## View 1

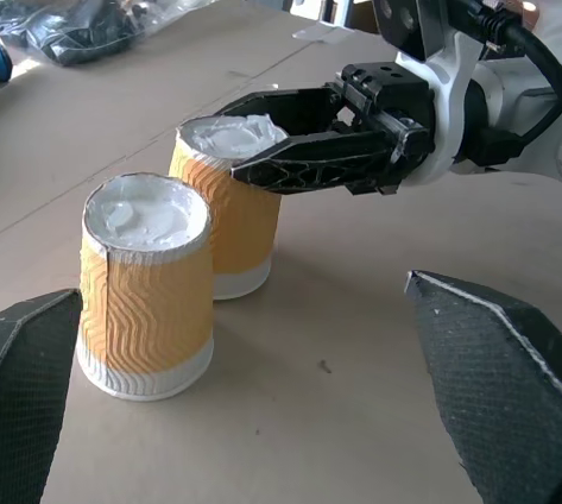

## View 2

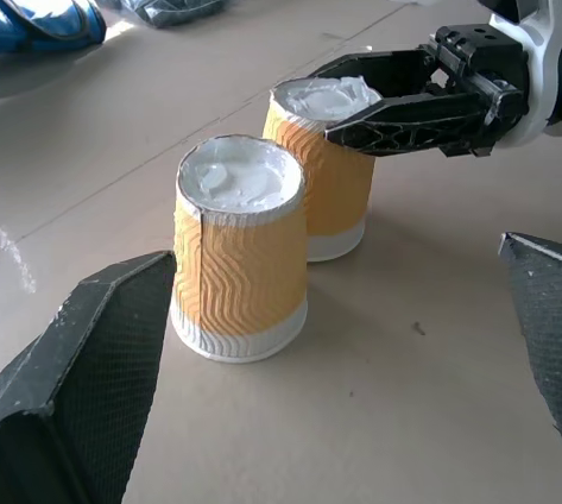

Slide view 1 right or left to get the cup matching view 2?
right
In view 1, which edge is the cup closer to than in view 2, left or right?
left
